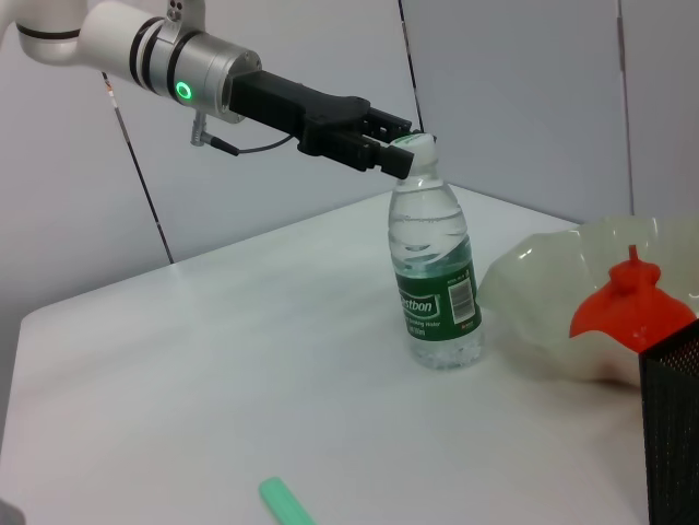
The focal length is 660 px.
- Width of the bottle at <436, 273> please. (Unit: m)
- About 0.058 m across.
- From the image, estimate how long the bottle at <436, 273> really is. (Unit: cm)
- Roughly 17.8 cm.
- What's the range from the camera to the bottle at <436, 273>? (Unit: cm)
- I'd say 47.5 cm.
